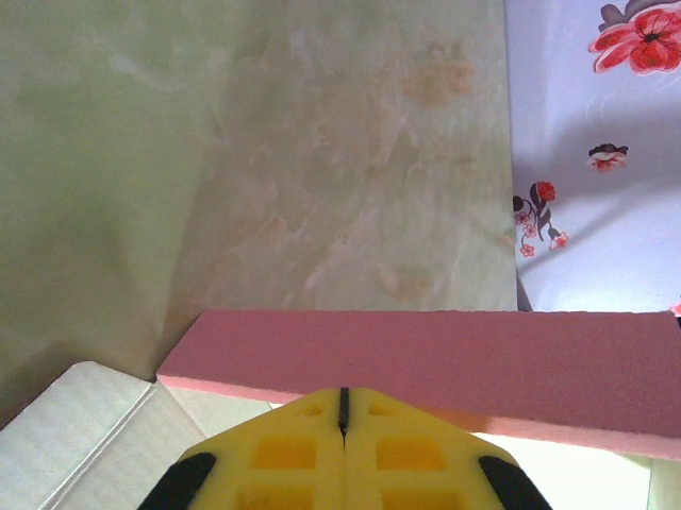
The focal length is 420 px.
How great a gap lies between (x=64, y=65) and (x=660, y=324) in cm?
15.1

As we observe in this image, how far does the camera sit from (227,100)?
0.146 meters

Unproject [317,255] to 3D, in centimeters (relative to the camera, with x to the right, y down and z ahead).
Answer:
(-1.1, 0.0, 19.3)

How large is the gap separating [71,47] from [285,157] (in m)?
0.083

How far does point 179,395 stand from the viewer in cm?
13.4

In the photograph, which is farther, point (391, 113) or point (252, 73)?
point (391, 113)

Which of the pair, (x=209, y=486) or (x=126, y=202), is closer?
(x=209, y=486)

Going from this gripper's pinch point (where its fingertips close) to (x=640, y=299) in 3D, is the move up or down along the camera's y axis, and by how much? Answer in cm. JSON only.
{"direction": "down", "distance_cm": 3.2}

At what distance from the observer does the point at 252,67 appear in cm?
15.5

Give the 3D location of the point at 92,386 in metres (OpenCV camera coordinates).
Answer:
(-0.067, 0.036, 0.112)

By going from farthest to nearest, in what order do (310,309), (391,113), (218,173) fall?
(391,113) > (310,309) > (218,173)

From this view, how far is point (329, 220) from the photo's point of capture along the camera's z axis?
7.85 inches

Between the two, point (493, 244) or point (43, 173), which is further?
point (493, 244)

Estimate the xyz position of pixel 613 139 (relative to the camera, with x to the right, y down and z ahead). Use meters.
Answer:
(0.345, -0.146, 0.523)

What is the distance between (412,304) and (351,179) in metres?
0.108

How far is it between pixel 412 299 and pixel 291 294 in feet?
0.410

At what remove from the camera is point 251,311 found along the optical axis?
5.27 inches

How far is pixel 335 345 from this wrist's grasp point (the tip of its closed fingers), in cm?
1.7

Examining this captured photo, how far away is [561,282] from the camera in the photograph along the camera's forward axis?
2.045 feet

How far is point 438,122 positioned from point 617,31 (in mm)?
345

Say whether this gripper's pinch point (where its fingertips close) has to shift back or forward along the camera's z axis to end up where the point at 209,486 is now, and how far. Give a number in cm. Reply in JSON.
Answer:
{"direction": "back", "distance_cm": 4.0}

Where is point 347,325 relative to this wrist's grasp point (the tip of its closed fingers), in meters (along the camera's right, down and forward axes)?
(0.001, -0.010, 0.020)

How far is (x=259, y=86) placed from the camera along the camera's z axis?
158 millimetres

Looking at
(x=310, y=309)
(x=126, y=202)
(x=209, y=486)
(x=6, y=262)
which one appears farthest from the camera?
(x=310, y=309)

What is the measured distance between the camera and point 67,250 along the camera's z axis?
106 mm

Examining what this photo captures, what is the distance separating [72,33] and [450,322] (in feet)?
0.396

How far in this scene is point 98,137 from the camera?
0.364 feet
